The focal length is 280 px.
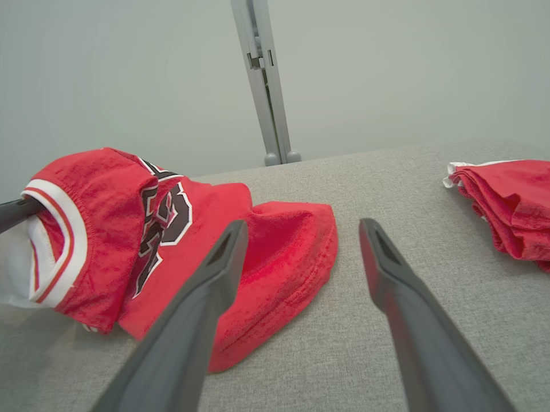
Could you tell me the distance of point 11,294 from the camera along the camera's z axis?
0.227m

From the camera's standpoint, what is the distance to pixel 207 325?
0.241 ft

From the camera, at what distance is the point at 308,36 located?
0.646m

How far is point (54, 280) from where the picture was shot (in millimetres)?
218

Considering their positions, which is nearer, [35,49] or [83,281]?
[83,281]

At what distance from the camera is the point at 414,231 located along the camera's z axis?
28.2 cm

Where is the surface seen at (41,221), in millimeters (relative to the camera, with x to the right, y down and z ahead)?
(-196, 13, 243)

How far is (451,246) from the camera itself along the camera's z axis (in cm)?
25.8

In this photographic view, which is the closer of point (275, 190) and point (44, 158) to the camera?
point (275, 190)

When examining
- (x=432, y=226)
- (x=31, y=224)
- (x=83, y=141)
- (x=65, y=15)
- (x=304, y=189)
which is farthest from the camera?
(x=83, y=141)

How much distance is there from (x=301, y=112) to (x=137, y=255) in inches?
24.08

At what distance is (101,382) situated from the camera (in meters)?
0.220

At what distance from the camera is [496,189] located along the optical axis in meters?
0.237

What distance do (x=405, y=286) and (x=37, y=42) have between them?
96.4 cm

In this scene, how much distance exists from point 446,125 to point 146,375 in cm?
87.2

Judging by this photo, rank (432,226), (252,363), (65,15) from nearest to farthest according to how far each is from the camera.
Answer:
(252,363) → (432,226) → (65,15)

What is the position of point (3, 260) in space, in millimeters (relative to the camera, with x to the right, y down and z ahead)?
(-217, 43, 229)

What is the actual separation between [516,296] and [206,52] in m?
0.743

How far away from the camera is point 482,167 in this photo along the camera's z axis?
28.1 centimetres

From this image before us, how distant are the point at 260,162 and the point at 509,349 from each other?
28.88 inches

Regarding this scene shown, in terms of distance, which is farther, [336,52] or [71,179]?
[336,52]

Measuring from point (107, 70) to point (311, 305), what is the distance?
78.6 cm

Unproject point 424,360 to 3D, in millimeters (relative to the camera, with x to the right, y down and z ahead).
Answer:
(33, 34, 59)
